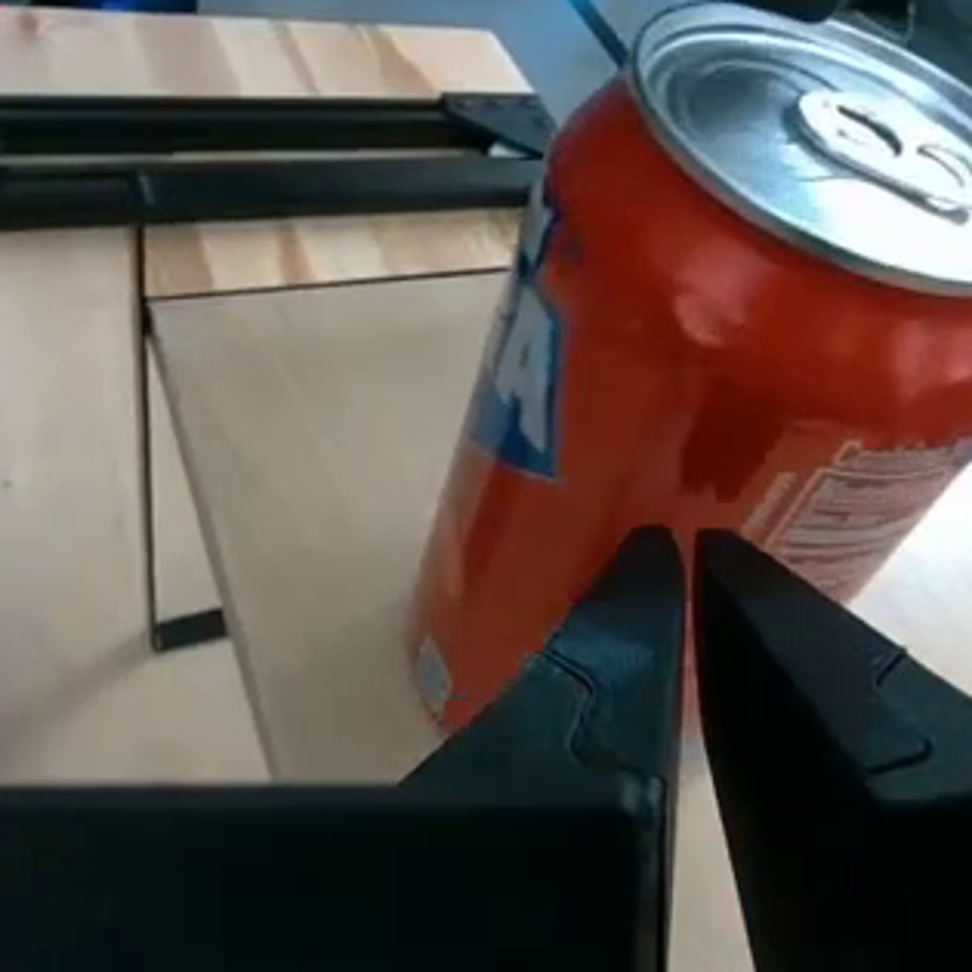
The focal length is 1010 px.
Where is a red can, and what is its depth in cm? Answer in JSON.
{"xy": [797, 232], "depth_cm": 10.8}
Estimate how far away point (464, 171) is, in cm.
53.3
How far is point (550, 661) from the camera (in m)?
0.074
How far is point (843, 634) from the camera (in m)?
0.079
